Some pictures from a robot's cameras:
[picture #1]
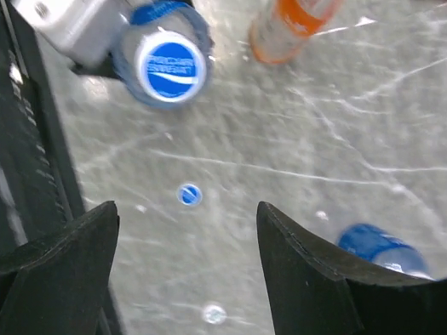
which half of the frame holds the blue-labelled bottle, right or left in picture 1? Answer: right
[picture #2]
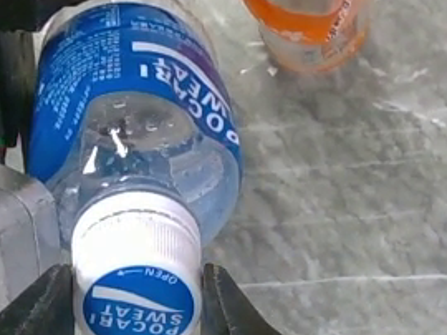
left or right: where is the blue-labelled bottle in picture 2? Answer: left
